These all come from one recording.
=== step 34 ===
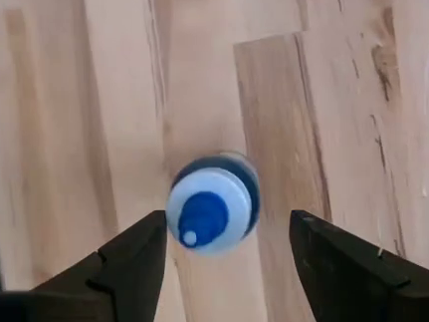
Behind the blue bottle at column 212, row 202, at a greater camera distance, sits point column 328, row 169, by 9.5 cm.
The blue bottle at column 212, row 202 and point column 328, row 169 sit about 11.5 cm from each other.
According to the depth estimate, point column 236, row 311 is 19.6 cm from the camera.
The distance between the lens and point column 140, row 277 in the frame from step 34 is 7.4 cm.
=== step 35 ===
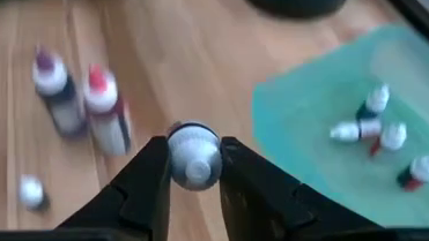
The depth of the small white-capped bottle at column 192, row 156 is 10.0 cm.
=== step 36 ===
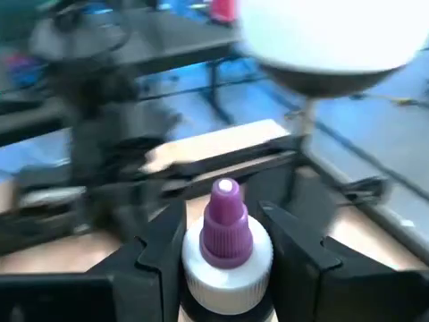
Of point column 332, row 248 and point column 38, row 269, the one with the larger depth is point column 38, row 269.
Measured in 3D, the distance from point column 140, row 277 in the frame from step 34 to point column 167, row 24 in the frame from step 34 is 16.1 cm.
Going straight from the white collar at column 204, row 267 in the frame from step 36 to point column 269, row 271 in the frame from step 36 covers 1.9 cm.
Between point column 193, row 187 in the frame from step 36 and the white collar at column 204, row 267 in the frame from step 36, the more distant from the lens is point column 193, row 187 in the frame from step 36.
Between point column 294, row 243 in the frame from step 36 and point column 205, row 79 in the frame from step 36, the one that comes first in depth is point column 294, row 243 in the frame from step 36.
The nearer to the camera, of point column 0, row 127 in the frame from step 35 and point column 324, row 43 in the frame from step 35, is point column 0, row 127 in the frame from step 35.
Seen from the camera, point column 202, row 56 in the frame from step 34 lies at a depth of 19.1 cm.
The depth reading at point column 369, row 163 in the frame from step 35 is 38.9 cm.
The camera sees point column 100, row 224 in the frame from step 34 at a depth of 20.3 cm.
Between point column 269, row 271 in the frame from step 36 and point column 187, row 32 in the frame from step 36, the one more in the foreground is point column 269, row 271 in the frame from step 36.
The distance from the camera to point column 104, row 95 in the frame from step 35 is 29.5 cm.
